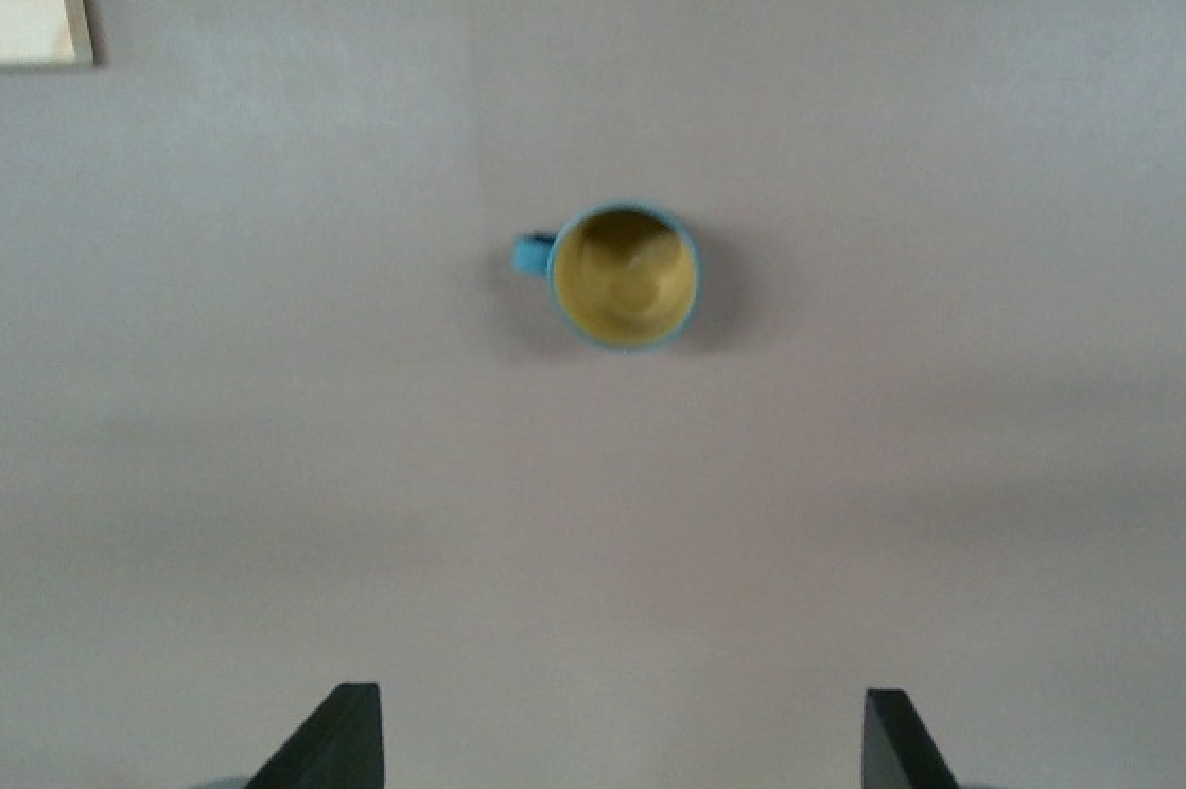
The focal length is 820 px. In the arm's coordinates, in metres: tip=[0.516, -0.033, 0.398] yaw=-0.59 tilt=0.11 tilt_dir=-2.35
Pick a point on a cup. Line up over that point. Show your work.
Cup: pixel (620, 268)
Going straight down, the gripper lands at: (674, 362)
Error right in the image ≈ -0.035 m
Error up in the image ≈ 0.065 m
Image right, in the arm's axes = (cos(yaw), sin(yaw)) = (cos(-0.59), sin(-0.59)) = (0.831, -0.556)
Image up, in the arm's axes = (-sin(yaw), cos(yaw)) = (0.556, 0.831)
Move = error right × image right + error up × image up = -0.035 × (0.831, -0.556) + 0.065 × (0.556, 0.831) = (0.007, 0.073) m
Target = tip + move = (0.516, -0.033) + (0.007, 0.073) = (0.523, 0.040) m
Distance to move = √(0.007² + 0.073²) = 0.073 m
Lined up before moving (within 0.02 m)? 0.073 ≥ 0.02, so no
